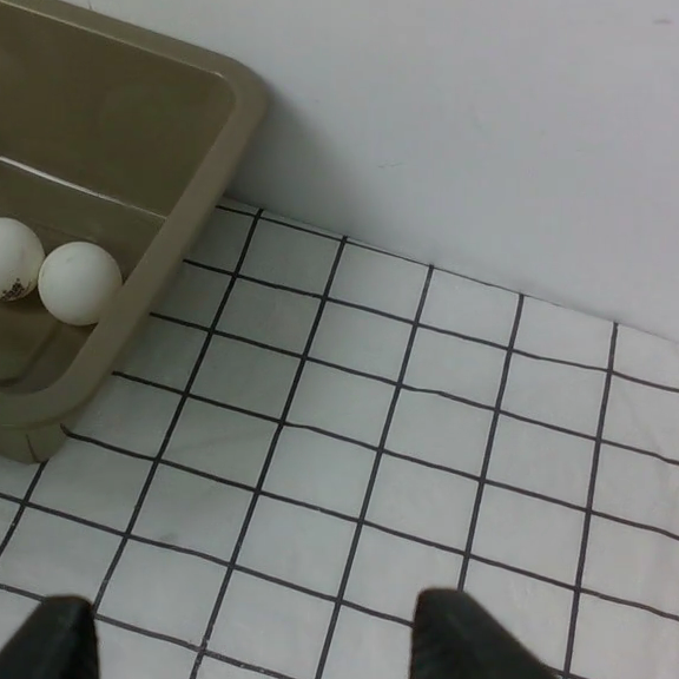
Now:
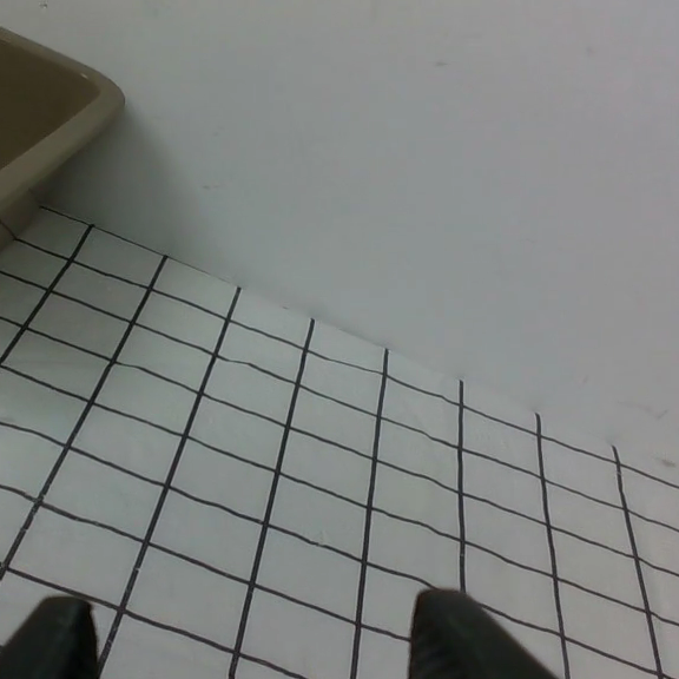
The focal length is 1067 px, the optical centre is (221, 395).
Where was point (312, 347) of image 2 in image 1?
[519, 343]
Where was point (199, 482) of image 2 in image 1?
[376, 588]
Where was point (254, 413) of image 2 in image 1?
[442, 467]
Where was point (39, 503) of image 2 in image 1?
[202, 653]
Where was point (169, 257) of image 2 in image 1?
[347, 241]
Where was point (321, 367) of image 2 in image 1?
[528, 373]
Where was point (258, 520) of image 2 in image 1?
hidden
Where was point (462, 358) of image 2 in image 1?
out of view
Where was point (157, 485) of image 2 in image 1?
[328, 600]
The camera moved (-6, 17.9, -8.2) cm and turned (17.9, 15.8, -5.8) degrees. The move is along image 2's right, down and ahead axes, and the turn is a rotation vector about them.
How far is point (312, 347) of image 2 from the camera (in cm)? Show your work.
Match in image 1: (519, 343)
Lens distortion: small
With the camera's turn undone = (519, 343) rotated by (-17.9, -15.8, 5.8) degrees = (207, 696)
Shift in y = 696 - 347 = 349 px
Pixels from centre = 696 - 395 = 301 px
Depth = (focal length * move down - pixels from centre * move ahead) / shift = (1067 * 17.9 - 301 * (-8.2)) / 349 = (19099.3 - (-2468.2)) / 349 = 21567.5 / 349 = 61.8 cm
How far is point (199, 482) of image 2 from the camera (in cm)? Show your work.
Match in image 1: (376, 588)
Lens distortion: small
With the camera's turn undone = (376, 588) rotated by (-17.9, -15.8, 5.8) degrees = (37, 969)
Shift in y = 969 - 482 = 487 px
Pixels from centre = 969 - 395 = 574 px
Depth = (focal length * move down - pixels from centre * move ahead) / shift = (1067 * 17.9 - 574 * (-8.2)) / 487 = (19099.3 - (-4706.8)) / 487 = 23806.1 / 487 = 48.9 cm
